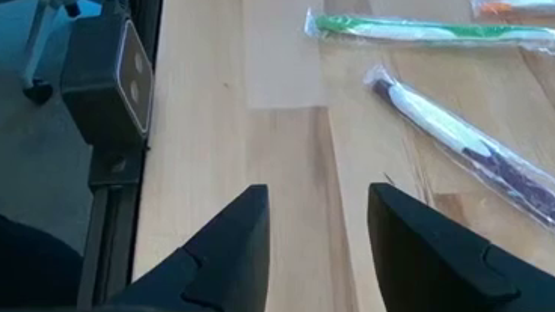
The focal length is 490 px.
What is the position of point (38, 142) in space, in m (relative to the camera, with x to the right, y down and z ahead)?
(-0.601, -0.036, 1.226)

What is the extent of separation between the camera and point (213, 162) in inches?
9.71

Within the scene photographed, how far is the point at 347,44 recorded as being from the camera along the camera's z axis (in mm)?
289

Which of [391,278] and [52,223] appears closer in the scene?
[391,278]

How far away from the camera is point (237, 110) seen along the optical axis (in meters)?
0.26

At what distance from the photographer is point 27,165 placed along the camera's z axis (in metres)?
1.19

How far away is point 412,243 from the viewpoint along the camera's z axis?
3.14 inches

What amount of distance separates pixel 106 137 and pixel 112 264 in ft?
0.19

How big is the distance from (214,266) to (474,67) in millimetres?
253

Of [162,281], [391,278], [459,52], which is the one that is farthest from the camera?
[459,52]

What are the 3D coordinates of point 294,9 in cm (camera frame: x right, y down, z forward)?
(1.1, -9.4, 30.5)

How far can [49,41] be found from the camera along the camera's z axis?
1377 millimetres

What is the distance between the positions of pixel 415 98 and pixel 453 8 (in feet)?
0.30

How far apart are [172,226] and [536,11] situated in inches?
10.22

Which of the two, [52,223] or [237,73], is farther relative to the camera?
[52,223]

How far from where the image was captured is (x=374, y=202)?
0.342 ft

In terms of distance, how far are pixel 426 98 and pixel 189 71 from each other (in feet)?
0.44

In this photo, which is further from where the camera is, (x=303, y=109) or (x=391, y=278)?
(x=303, y=109)

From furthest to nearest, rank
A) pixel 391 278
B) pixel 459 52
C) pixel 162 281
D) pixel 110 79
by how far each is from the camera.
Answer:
pixel 459 52, pixel 110 79, pixel 391 278, pixel 162 281

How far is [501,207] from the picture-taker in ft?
0.77

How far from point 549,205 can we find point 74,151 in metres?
1.17

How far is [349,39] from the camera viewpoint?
0.955 ft

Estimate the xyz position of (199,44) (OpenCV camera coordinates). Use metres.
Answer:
(-0.047, -0.067, 0.289)
